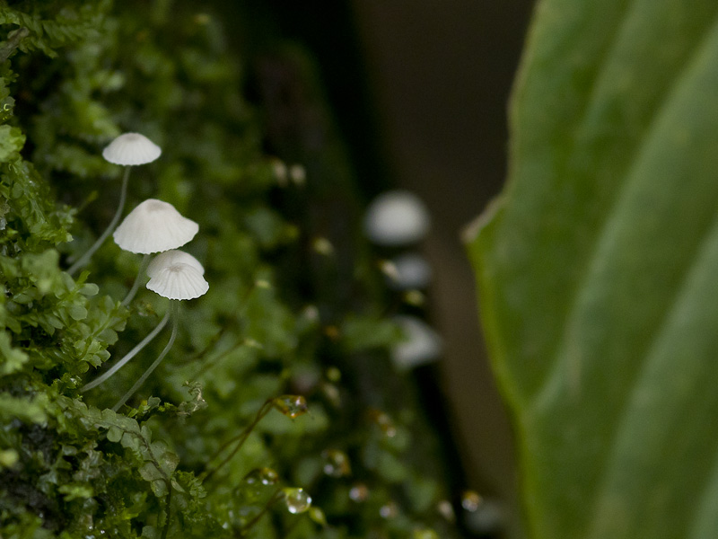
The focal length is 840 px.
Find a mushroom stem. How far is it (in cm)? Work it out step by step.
Position in the image: (107, 230)
Edge pixels: (72, 274), (129, 167)
Size in the image = sqrt((129 - 72)**2 + (274 - 167)**2) = 121 px
Physical size ~ 1.2 cm
Distance from the camera = focal length * physical size / size in the image = 840 * 1.2 / 121 = 8.3 cm
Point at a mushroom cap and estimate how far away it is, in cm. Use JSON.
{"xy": [153, 228], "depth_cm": 7.4}
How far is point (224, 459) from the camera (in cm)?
8.2
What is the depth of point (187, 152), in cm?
10.3
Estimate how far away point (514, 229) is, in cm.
9.1
